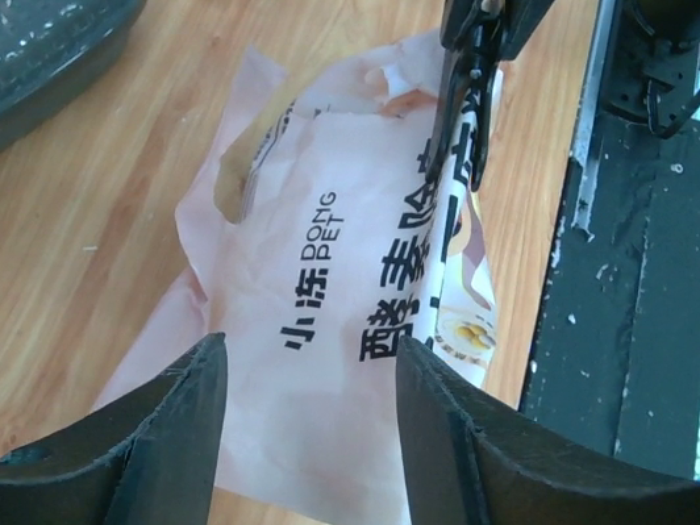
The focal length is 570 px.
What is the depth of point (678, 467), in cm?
35.1
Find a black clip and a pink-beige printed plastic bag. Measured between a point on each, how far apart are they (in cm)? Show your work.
Black clip: pixel (474, 23), depth ≈ 19.3 cm
Pink-beige printed plastic bag: pixel (345, 269), depth ≈ 20.0 cm
Gap across the image ≈ 9.5 cm
Depth gap = 20.0 − 19.3 = 0.7 cm
Total distance = √(gap across the image² + depth gap²) = √(9.5² + 0.7²) = 9.5 cm
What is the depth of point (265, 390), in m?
0.182
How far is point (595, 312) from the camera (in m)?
0.374
